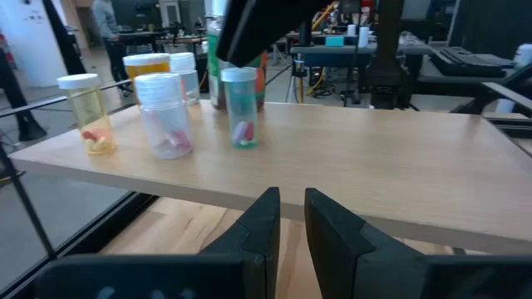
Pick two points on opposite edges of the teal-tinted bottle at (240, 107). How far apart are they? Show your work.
Physical size ≈ 2.3 cm
Opposite edges: (227, 108), (256, 107)
Size in the image = √((256 − 227)² + (108 − 107)²) = 29 px
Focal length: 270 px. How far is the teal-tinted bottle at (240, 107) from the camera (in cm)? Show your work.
Depth = focal length × physical size / size in the image = 270 × 2.3 / 29 = 21.4 cm
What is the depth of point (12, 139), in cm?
266.9
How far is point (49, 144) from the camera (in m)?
0.242
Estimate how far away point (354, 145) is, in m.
0.219
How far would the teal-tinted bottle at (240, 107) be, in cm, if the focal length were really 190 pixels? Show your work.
Depth = focal length × physical size / size in the image = 190 × 2.3 / 29 = 15.1 cm
